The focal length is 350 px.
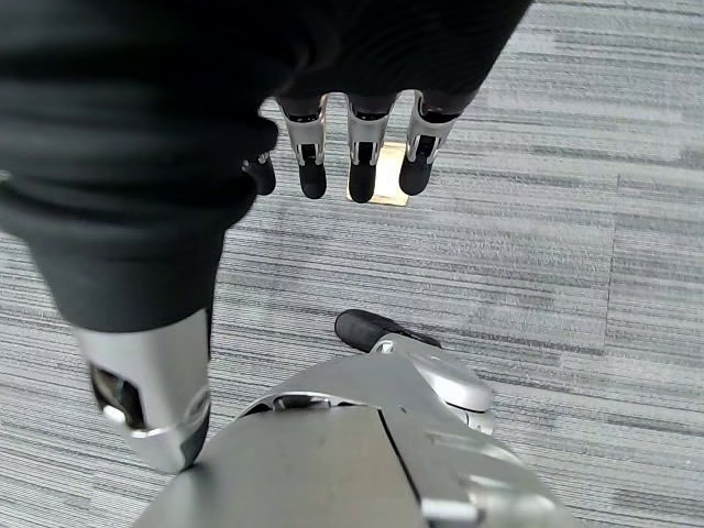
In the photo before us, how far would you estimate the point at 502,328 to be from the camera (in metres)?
0.556

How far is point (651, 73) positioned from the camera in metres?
0.547

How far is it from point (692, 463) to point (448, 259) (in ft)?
1.552

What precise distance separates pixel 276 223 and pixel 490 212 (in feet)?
1.160

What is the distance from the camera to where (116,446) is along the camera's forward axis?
2.014 ft

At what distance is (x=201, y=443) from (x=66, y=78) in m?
0.077

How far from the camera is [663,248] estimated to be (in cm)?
53.7

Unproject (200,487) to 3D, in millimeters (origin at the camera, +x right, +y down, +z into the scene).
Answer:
(-29, 45, 76)

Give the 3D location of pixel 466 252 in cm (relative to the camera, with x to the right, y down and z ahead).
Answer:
(21.4, -4.6, 56.5)

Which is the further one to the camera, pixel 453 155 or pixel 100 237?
pixel 453 155

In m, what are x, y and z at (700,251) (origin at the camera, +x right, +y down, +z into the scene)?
(0.561, -0.045, 0.529)

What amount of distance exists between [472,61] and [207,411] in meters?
0.103

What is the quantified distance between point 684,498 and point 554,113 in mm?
624

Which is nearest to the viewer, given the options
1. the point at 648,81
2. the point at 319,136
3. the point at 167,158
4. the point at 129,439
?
the point at 167,158

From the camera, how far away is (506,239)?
560 mm

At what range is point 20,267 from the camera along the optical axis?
2.144 ft

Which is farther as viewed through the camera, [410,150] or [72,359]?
[72,359]

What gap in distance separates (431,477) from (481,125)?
2.049 feet

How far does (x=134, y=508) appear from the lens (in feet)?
1.985

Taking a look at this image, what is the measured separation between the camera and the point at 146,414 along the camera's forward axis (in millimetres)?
69

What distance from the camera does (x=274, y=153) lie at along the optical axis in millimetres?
612

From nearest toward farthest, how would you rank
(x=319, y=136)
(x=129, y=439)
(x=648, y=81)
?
(x=129, y=439) → (x=319, y=136) → (x=648, y=81)

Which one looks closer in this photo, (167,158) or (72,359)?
(167,158)
